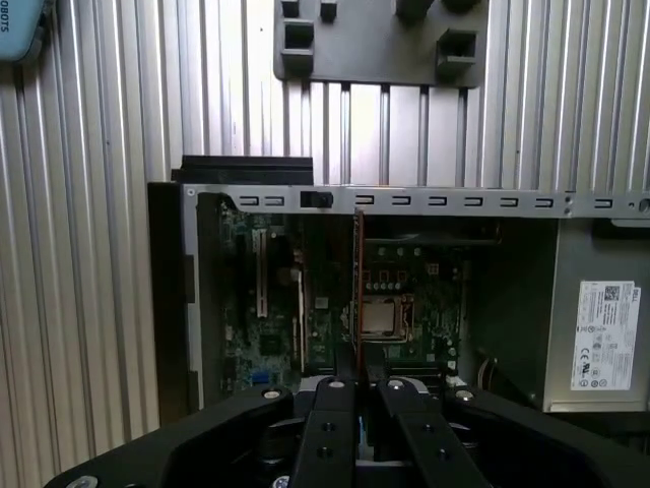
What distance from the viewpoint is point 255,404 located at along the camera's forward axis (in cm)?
10.9

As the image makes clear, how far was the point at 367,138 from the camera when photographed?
1.325ft

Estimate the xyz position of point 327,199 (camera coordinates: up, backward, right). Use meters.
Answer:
(0.029, -0.240, 0.001)

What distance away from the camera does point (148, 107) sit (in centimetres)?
39.2

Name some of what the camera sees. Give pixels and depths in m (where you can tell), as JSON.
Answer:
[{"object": "ram", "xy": [358, 295]}, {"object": "processor", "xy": [381, 318], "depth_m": 0.411}]

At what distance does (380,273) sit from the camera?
40.2 centimetres

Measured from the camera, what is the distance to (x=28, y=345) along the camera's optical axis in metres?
0.419

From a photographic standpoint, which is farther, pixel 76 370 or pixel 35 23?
pixel 76 370

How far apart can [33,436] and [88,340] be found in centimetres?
12.9

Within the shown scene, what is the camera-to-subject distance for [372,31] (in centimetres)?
38.4

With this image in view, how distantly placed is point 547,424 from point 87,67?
0.460 m

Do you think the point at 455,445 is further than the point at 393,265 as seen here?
No

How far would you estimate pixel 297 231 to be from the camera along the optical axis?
0.393 m

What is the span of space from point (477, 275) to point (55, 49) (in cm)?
46.8

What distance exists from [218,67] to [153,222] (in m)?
0.219

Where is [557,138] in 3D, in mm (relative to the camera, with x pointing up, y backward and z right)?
(112, -407, 237)

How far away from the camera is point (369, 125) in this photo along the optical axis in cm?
40.2

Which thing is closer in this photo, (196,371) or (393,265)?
(196,371)
